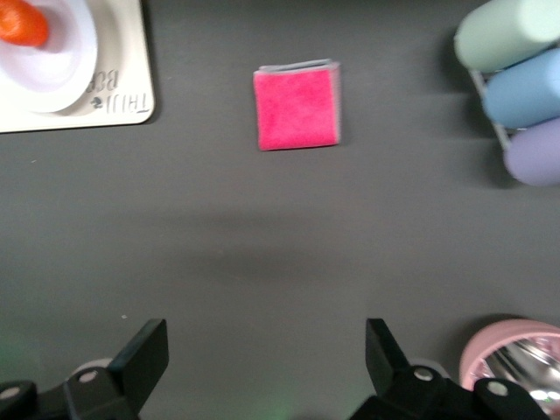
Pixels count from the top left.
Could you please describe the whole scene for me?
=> A dark grey surface holds a folded pink cloth near the top centre, with a pale board carrying a white dish and an orange item at the upper left. Green, blue and purple rounded items sit in a rack at the upper right, and a pink bowl with a shiny metallic interior is at the lower right. Two black gripper fingers reach in from the bottom edge.
The surface at (x=185, y=123) is less than 300 millimeters from camera, true? (Y/N)
=> N
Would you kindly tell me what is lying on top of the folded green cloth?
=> The folded cloth is pink, with nothing on it.
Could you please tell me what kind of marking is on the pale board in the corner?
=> It has printed lettering that appears upside down from this view.
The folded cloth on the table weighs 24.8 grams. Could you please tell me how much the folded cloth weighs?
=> 24.8 grams
